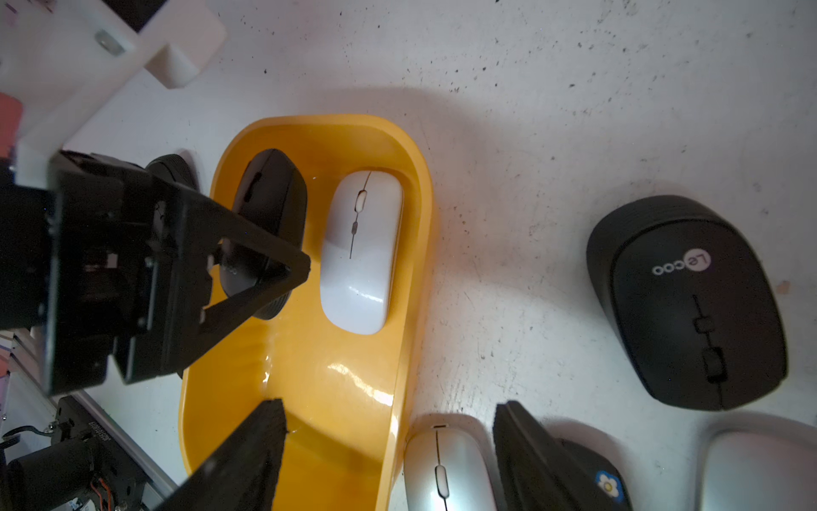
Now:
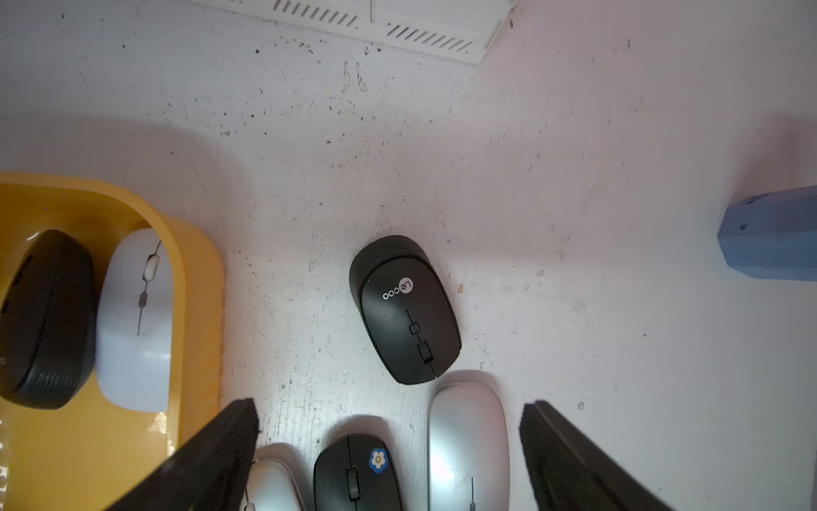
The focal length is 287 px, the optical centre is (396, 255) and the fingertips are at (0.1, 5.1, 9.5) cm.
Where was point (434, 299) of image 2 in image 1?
[746, 287]
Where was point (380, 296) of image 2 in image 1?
[648, 269]
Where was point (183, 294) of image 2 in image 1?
[427, 230]
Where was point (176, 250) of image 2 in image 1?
[427, 178]
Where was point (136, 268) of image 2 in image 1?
[351, 200]
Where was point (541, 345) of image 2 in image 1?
out of view
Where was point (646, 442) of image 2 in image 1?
out of view
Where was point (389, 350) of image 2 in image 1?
[650, 347]
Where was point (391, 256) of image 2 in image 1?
[673, 218]
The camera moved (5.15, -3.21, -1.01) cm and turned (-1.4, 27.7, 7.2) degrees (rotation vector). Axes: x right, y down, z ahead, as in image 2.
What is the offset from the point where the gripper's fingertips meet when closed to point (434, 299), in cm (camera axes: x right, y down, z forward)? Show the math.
Match in image 1: (746, 287)
Lens distortion: small
With the camera's turn undone = (746, 287) rotated by (1.4, -27.7, -7.2) degrees = (518, 248)
Parallax in x = 518 − 434 = 84 px
Pixels from centre = 518 − 396 = 122 px
Depth = (focal length × move right − pixels from centre × move ahead) ÷ parallax = (287 × 5.15 − 122 × (-1.01)) ÷ 84 = (1478.05 − (-123.22)) ÷ 84 = 1601.27 ÷ 84 = 19.1 cm
Right of the camera ≈ 2.5 cm
Down from the camera ≈ 2.7 cm
From the fingertips = (right, down, depth) − fingertips = (2.5, 2.7, 19.1) − (0.1, 5.1, 9.5) = (2.4, -2.4, 9.6) cm
If I closed now, would that point be between the fingertips? no
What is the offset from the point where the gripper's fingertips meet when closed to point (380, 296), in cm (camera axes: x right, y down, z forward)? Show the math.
Match in image 1: (648, 269)
Lens distortion: small
With the camera's turn undone = (648, 269) rotated by (1.4, -27.7, -7.2) degrees = (465, 243)
Parallax in x = 465 − 380 = 85 px
Pixels from centre = 465 − 396 = 69 px
Depth = (focal length × move right − pixels from centre × move ahead) ÷ parallax = (287 × 5.15 − 69 × (-1.01)) ÷ 85 = (1478.05 − (-69.69)) ÷ 85 = 1547.74 ÷ 85 = 18.2 cm
Right of the camera ≈ -1.0 cm
Down from the camera ≈ 2.4 cm
From the fingertips = (right, down, depth) − fingertips = (-1.0, 2.4, 18.2) − (0.1, 5.1, 9.5) = (-1.1, -2.7, 8.7) cm
If I closed now, would that point be between the fingertips? no
